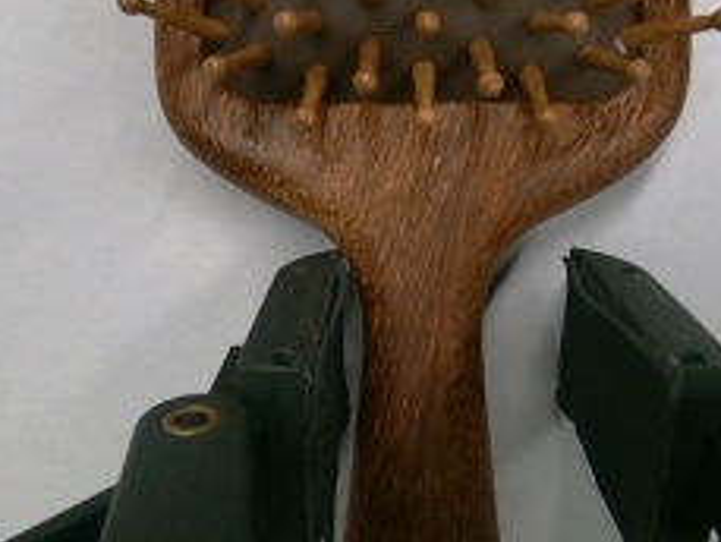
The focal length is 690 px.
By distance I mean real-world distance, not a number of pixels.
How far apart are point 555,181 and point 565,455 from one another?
4.8 centimetres

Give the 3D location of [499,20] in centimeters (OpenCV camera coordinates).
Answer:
(1.8, -3.3, 8.9)

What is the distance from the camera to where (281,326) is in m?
0.078

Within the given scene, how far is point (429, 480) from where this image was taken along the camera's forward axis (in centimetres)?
8.7

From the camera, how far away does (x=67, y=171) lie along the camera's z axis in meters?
0.117

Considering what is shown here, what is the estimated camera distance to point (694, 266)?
11.2 centimetres

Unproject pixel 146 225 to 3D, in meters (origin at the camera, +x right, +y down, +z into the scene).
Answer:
(-0.036, -0.008, 0.115)

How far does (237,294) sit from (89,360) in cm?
2.6

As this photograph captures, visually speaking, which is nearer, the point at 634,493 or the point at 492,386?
the point at 634,493

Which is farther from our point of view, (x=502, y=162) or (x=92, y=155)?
(x=92, y=155)

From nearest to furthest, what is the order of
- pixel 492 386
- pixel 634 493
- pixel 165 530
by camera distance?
pixel 165 530
pixel 634 493
pixel 492 386

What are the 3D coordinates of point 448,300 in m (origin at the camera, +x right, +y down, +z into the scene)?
(0.012, 0.004, 0.090)

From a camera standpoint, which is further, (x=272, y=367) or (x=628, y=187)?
(x=628, y=187)

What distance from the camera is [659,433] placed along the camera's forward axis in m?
0.070

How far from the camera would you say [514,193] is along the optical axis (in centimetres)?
9.1

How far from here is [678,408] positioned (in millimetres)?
68

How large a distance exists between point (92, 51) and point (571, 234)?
0.289ft

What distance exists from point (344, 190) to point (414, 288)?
0.63 inches

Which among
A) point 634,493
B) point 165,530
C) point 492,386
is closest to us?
point 165,530

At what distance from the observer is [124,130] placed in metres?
0.118

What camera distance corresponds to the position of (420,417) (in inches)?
3.45
